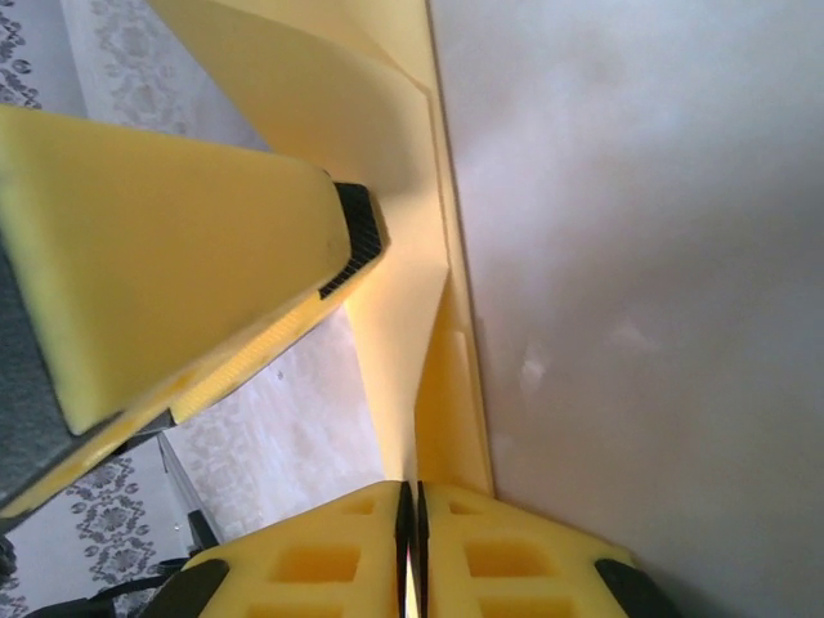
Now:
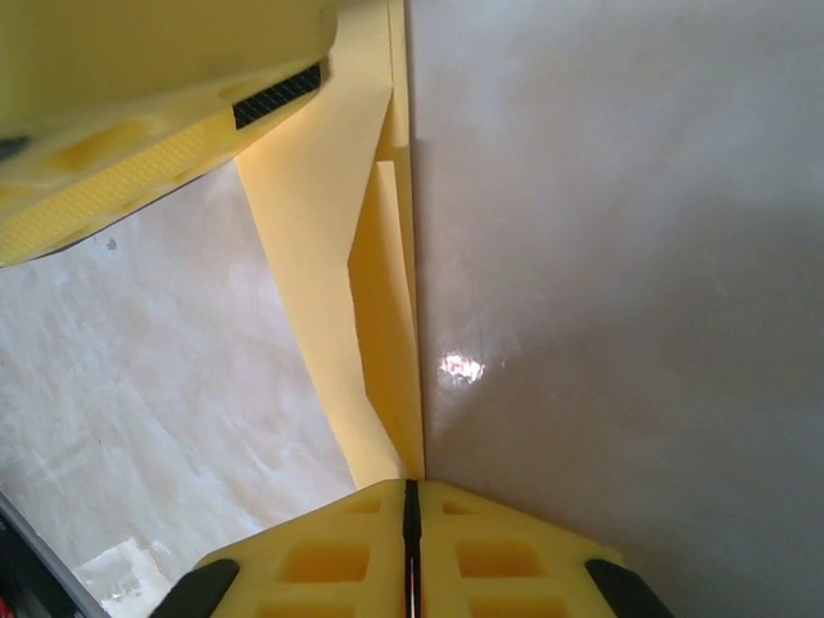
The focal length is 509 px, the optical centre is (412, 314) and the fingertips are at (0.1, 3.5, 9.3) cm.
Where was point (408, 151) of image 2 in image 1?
[471, 327]
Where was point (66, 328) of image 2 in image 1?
[259, 437]
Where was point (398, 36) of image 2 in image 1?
[451, 231]
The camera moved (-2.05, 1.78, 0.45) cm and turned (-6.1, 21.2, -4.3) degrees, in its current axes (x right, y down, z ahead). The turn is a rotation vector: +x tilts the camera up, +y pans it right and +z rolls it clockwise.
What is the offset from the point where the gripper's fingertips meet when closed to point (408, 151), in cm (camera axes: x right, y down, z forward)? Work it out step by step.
Match in image 1: (471, 327)
Lens distortion: small
With the camera's turn undone = (471, 327) rotated by (6.1, -21.2, 4.3) degrees = (280, 269)
Disparity in x = 280 − 408 = -128 px
Pixels from centre = 280 − 412 = -132 px
Depth = (focal length × move right − pixels from centre × move ahead) / disparity = (509 × (-2.05) − (-132) × 0.45) / (-128) = (-1043.45 − (-59.4)) / (-128) = -984.05 / (-128) = 7.7 cm
Right of the camera = (x − centre x) × depth / focal length = (408 − 412) × 7.7 / 509 = -0.1 cm
Down from the camera = (y − centre y) × depth / focal length = (151 − 314) × 7.7 / 509 = -2.5 cm
Offset = (right, down, depth) − fingertips = (-0.1, -2.5, 7.7) − (0.1, 3.5, 9.3) = (-0.2, -6.0, -1.6) cm
Between the fingers? no
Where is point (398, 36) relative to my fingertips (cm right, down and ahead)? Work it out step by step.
Match in image 1: (451, 231)
Lens distortion: small
With the camera's turn undone = (451, 231) rotated by (6.1, -21.2, 4.3) degrees = (266, 165)
Disparity in x = 266 − 398 = -132 px
Pixels from centre = 266 − 412 = -146 px
Depth = (focal length × move right − pixels from centre × move ahead) / disparity = (509 × (-2.05) − (-146) × 0.45) / (-132) = (-1043.45 − (-65.7)) / (-132) = -977.75 / (-132) = 7.4 cm
Right of the camera = (x − centre x) × depth / focal length = (398 − 412) × 7.4 / 509 = -0.2 cm
Down from the camera = (y − centre y) × depth / focal length = (36 − 314) × 7.4 / 509 = -4.0 cm
Offset = (right, down, depth) − fingertips = (-0.2, -4.0, 7.4) − (0.1, 3.5, 9.3) = (-0.3, -7.5, -1.9) cm
Between the fingers? no
